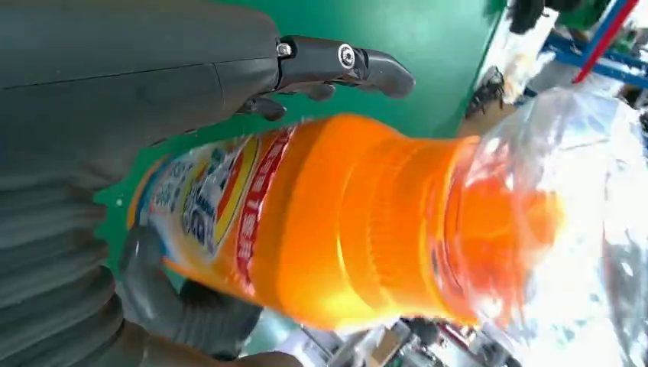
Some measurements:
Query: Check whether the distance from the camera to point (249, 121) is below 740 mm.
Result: Yes
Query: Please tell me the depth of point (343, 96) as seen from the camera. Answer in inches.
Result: 17.1 in
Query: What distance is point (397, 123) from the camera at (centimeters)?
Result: 60.8 cm
